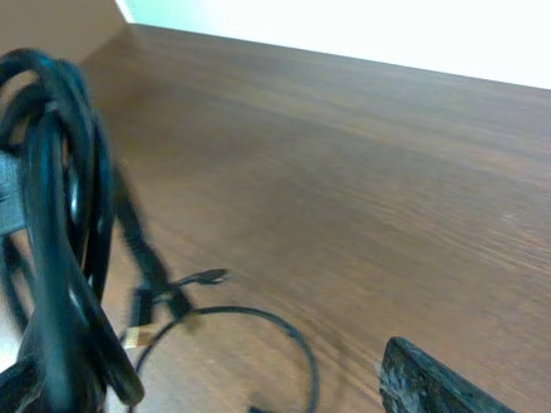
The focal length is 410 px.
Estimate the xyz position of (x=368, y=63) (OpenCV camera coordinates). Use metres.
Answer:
(0.137, -0.215, 0.629)

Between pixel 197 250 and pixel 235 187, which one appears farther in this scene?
pixel 235 187

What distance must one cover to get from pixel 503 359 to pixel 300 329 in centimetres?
16.9

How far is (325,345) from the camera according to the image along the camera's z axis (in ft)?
1.25

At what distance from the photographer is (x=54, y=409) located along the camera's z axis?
0.07 m

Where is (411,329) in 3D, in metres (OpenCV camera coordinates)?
(0.120, 0.110, 0.375)

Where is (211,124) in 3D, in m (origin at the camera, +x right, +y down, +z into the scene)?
(-0.102, -0.128, 0.637)

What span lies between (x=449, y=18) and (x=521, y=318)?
1.182 feet

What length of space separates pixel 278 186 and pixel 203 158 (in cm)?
13.6

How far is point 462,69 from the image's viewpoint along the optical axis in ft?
1.83

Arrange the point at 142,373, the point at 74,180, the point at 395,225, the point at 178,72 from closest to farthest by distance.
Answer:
the point at 74,180 < the point at 142,373 < the point at 395,225 < the point at 178,72

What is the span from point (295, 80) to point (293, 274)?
1.128 feet

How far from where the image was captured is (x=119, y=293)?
477mm

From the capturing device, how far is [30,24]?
79.9 cm

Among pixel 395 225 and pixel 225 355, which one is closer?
pixel 225 355

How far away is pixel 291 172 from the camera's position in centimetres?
53.0

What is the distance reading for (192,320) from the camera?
0.43 metres

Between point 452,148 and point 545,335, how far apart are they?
8.81 inches

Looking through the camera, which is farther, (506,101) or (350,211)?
(506,101)

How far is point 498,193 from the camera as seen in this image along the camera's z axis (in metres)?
0.44

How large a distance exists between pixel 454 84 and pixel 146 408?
1.749ft

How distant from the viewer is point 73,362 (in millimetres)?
74

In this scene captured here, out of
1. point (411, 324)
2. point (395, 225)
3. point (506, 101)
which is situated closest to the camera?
point (411, 324)
